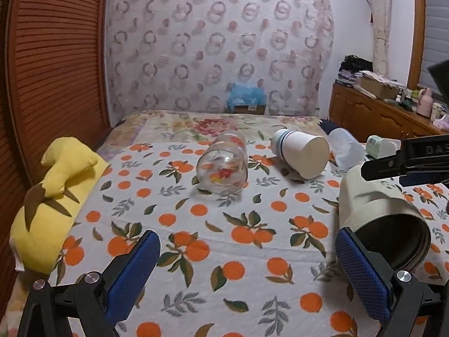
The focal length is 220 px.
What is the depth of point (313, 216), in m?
0.262
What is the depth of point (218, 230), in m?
0.232
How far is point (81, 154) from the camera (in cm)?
42.5
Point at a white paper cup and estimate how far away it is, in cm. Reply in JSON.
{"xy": [302, 152], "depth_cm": 30.7}
